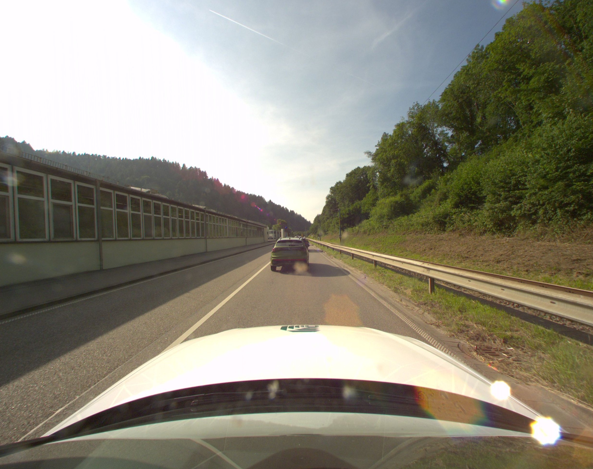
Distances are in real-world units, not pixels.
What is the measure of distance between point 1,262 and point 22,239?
854 millimetres

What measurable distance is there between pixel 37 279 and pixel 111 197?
4.70 metres

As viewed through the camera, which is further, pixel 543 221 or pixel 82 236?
pixel 543 221

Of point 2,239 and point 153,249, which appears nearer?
point 2,239

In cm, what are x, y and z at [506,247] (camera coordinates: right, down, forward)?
(1271, 76, 1423)

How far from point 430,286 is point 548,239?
14.2 meters

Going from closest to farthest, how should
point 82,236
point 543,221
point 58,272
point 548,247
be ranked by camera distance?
1. point 58,272
2. point 82,236
3. point 548,247
4. point 543,221

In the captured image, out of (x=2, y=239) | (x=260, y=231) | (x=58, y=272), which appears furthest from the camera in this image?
(x=260, y=231)

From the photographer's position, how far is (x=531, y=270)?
435 inches

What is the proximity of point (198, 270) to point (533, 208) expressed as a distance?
20224 millimetres

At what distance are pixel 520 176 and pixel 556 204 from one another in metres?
3.18

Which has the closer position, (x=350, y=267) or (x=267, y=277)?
(x=267, y=277)

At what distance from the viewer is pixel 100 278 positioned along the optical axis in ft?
28.5

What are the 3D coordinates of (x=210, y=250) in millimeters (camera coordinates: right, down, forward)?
(-8762, 1588, 23724)

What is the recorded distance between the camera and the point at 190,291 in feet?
22.0

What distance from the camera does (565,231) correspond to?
12.9 metres

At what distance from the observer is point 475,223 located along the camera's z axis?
19.4 meters

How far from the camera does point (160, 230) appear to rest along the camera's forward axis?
50.2 feet

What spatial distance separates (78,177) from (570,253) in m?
21.9

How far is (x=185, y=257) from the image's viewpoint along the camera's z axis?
16978 millimetres

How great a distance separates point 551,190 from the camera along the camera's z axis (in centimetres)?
1274

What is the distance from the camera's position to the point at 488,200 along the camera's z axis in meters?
17.6

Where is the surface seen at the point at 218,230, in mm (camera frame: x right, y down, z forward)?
(-8823, -381, 26327)
